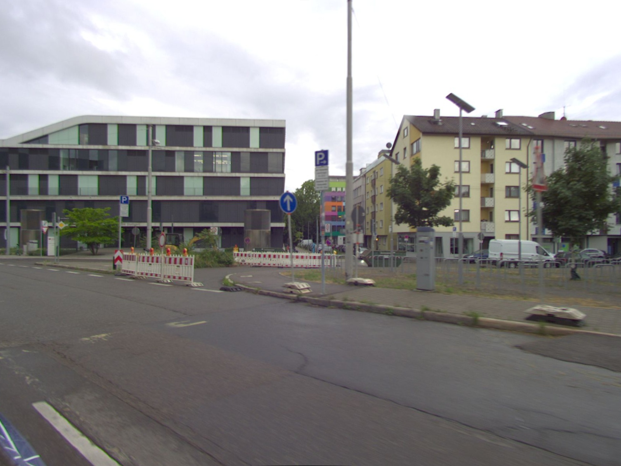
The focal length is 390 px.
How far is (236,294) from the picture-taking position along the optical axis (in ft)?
43.4

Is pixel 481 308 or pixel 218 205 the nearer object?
pixel 481 308

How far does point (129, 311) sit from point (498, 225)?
43754 mm

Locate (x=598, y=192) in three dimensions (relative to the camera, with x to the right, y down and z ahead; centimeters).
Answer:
(1286, -178, 1741)

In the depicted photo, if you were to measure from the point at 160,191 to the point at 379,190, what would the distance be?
34.0 metres

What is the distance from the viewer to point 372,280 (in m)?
19.1

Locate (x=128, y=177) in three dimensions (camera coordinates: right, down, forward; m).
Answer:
(-26.34, -7.82, 55.79)

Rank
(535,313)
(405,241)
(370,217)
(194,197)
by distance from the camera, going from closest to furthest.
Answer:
(535,313) → (405,241) → (194,197) → (370,217)

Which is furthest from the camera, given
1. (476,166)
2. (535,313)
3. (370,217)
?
(370,217)

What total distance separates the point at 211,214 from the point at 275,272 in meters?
27.3

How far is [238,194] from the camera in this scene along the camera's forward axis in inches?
2248

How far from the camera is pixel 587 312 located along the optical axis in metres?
8.00

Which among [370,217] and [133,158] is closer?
[133,158]

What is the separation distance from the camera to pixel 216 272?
28.5 meters

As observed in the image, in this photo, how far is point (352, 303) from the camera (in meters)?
9.97

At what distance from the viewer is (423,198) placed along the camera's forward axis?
17296 mm

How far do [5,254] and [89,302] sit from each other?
43069mm

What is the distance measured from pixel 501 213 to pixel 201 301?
1650 inches

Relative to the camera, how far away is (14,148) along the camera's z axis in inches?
2143

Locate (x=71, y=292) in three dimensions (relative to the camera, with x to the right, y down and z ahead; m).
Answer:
(-9.59, 2.32, 15.46)

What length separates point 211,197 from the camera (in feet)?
186

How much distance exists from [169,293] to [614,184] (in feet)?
65.3

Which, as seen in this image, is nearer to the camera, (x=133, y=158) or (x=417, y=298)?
(x=417, y=298)
